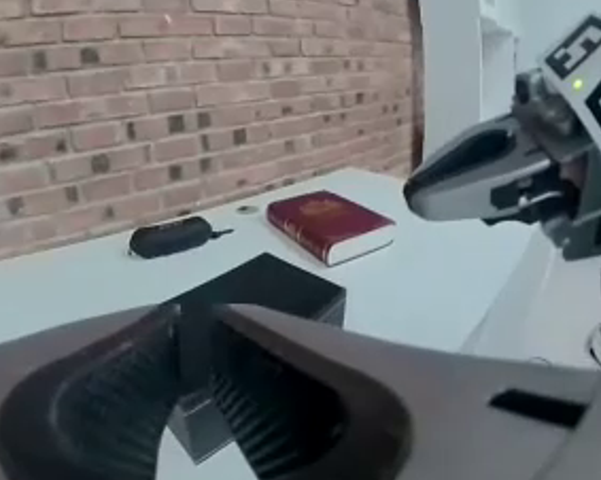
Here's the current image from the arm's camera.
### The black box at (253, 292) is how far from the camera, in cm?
35.0

